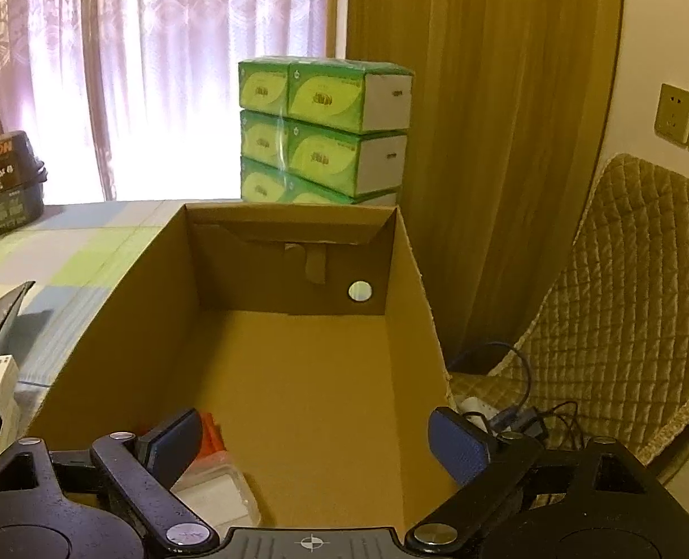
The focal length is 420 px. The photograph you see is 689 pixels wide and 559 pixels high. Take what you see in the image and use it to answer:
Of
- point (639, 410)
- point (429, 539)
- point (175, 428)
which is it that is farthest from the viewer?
point (639, 410)

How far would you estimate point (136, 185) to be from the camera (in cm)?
154.0

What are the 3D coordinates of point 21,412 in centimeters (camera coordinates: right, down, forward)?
(-31.1, 12.4, 30.6)

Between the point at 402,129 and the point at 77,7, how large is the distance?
1437mm

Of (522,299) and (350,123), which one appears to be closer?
(350,123)

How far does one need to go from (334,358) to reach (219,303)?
14.5 centimetres

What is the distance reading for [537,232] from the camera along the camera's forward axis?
79.8 centimetres

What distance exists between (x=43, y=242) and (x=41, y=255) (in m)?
0.047

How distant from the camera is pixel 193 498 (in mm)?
262

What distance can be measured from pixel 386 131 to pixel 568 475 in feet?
1.613

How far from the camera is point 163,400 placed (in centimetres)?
34.2

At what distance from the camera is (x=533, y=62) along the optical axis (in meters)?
0.616

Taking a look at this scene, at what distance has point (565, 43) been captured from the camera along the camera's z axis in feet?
1.940

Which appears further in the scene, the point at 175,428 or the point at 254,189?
the point at 254,189

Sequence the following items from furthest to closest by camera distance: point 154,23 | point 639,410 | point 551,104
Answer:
point 154,23
point 551,104
point 639,410

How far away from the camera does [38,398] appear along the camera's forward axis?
325 mm

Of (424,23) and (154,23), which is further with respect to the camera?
(154,23)

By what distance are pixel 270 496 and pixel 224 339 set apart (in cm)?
18.4

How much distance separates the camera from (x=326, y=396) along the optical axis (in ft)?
1.209

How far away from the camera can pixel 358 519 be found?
26.8 cm

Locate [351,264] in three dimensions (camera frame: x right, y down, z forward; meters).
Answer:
(0.007, -0.015, 0.429)

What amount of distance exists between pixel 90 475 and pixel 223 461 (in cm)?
24.3

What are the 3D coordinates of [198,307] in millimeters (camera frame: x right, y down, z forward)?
(-160, 29, 445)
